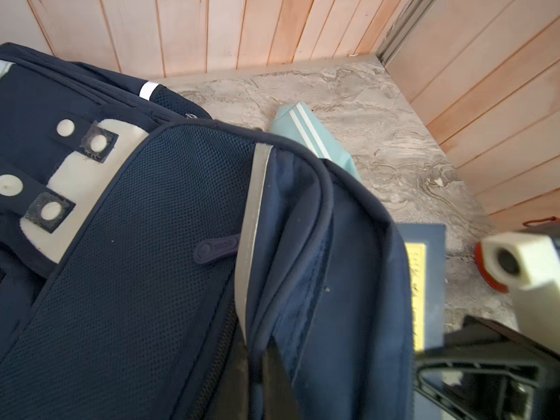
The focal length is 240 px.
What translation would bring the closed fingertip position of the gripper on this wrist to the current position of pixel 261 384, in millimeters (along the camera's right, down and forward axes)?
(5, 2, -14)

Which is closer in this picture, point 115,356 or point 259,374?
point 259,374

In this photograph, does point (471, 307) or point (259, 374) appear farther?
point (471, 307)

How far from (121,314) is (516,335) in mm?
282

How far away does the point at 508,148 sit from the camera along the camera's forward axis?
0.544 metres

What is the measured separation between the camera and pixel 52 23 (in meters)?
0.276

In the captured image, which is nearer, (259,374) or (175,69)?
(259,374)

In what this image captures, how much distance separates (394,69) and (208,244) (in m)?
0.728

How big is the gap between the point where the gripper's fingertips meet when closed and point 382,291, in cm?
5.7

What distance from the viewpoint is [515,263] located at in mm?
183

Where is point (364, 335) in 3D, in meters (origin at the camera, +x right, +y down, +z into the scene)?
(0.032, 0.046, 0.094)

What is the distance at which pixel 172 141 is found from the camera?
0.527ft

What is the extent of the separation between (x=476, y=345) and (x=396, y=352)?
0.150 metres

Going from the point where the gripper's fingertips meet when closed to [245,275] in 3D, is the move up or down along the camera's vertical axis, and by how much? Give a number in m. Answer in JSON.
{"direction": "up", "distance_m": 0.029}

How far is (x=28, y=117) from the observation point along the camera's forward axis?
0.646 ft

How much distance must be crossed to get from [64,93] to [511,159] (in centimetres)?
76.3

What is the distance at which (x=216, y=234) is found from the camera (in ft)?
0.462

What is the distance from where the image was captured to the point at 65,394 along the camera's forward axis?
11.5cm

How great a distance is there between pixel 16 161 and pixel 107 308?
162 millimetres

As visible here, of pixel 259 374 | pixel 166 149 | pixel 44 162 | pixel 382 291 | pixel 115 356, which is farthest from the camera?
pixel 44 162

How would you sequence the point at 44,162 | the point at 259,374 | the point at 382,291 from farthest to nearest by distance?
the point at 44,162 → the point at 382,291 → the point at 259,374

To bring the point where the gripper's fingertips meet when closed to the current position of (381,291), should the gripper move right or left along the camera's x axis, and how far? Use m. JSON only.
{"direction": "right", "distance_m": 0.051}

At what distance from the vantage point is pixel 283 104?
1.479ft

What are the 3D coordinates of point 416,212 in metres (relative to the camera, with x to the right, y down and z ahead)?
(0.246, 0.005, 0.462)

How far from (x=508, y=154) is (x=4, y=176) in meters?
0.794

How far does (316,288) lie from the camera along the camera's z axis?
9.5cm

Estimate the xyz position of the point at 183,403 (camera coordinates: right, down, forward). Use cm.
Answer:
(-4.8, 8.8, 10.8)
